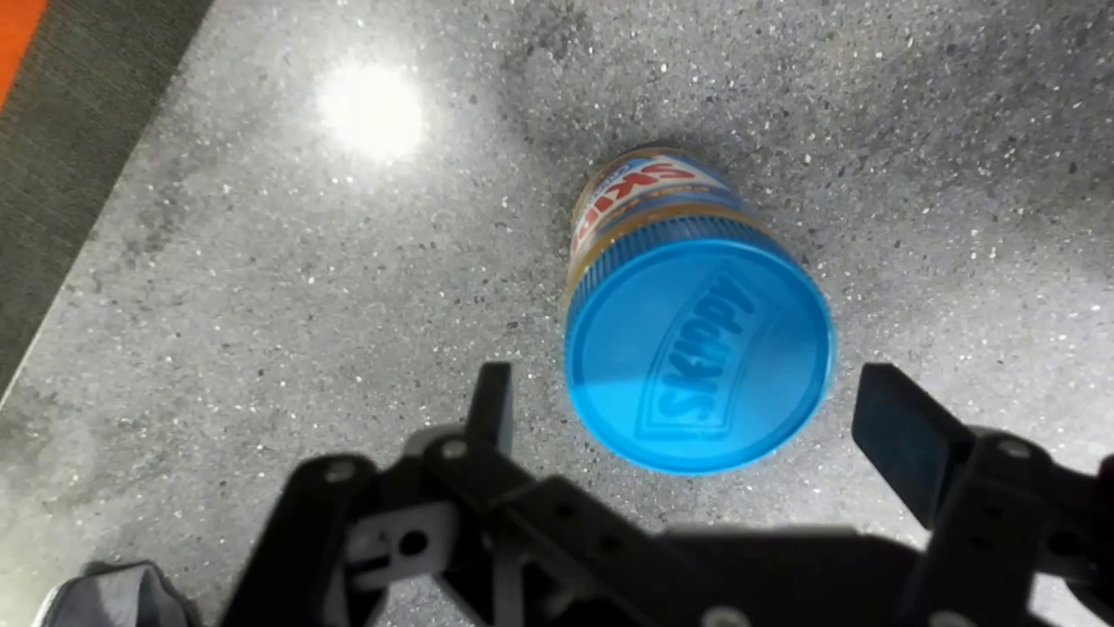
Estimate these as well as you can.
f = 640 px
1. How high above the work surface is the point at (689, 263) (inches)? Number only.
5.1
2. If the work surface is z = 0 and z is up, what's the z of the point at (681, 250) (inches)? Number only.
5.1
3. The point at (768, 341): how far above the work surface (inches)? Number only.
5.1
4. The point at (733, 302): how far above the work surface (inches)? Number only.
5.1
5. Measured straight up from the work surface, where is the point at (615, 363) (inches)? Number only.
5.2
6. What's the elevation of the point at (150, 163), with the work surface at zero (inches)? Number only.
0.0
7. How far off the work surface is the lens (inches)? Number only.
11.0
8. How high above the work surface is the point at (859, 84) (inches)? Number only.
0.0
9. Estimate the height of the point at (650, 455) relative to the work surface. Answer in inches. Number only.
5.3
